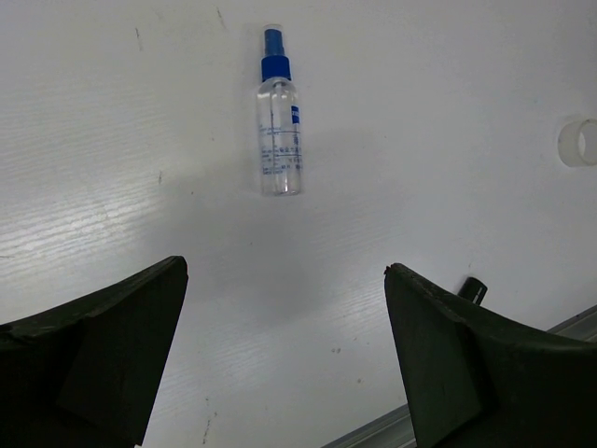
> How far must the jaws travel forward to reach the level of the bottle at x=278, y=114, in cm?
15.9 centimetres
> what's the side-to-side gap from the fingers to the bottle at x=278, y=114
Measure in cm.
Left: 1.1 centimetres
